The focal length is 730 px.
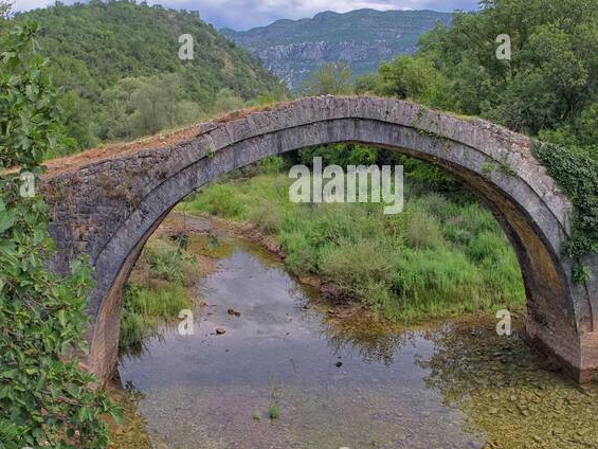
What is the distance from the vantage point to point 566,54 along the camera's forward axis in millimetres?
19675

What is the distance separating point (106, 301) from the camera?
10.8m

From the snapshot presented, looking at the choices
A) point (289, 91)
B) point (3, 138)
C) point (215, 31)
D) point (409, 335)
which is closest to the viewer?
point (3, 138)

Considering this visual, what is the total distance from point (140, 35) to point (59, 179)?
52761mm

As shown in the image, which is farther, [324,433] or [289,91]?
[289,91]

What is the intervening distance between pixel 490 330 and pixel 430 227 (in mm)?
4830

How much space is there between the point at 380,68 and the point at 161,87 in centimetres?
1148

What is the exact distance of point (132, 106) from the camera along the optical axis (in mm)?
36000

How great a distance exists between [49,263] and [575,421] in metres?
8.03

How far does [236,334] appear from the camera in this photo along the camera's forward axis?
15.1 m

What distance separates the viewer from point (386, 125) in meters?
10.9

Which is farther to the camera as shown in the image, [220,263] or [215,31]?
[215,31]

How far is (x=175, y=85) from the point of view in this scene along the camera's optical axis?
38.0m

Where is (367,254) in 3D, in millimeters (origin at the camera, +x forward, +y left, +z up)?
(17264, -1655, -716)

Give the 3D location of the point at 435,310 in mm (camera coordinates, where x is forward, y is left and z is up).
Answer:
(15595, -2962, -1860)

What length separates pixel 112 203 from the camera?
10.3 m

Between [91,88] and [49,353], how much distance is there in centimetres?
3857

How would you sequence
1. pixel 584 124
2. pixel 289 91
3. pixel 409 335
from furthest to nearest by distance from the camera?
pixel 289 91
pixel 584 124
pixel 409 335

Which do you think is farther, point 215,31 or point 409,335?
point 215,31

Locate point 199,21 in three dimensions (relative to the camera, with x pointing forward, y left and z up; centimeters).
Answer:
(7595, 1001, 2070)

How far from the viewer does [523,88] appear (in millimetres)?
20709

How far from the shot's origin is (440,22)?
38.2 metres

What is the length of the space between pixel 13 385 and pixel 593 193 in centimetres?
945
